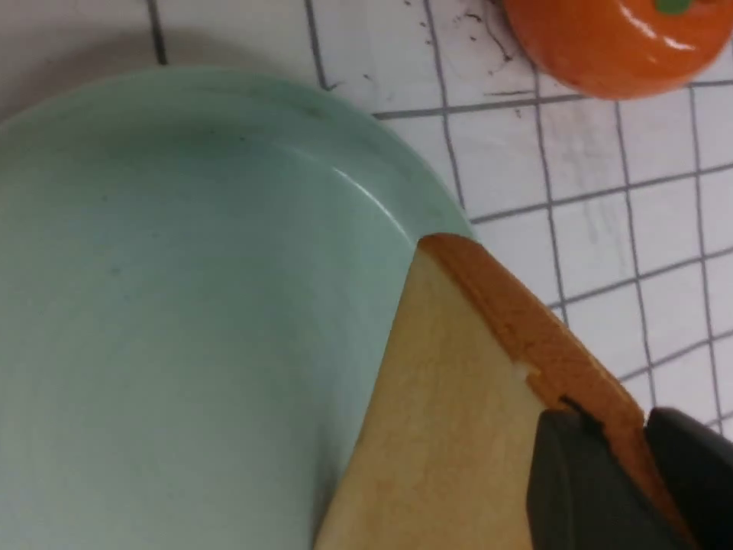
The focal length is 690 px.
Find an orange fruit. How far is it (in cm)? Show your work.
Pixel: (624, 48)
Edges: (524, 49), (722, 49)
Apparent size = 722 − 524 = 198 px
Actual size ≈ 6.6 cm
Distance from the camera = focal length × actual size ÷ apparent size = 690 × 6.6 ÷ 198 = 23.0 cm
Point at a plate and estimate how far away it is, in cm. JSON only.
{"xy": [121, 312], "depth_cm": 18.1}
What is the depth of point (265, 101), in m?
0.194
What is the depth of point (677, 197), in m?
0.330
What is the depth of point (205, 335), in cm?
19.3
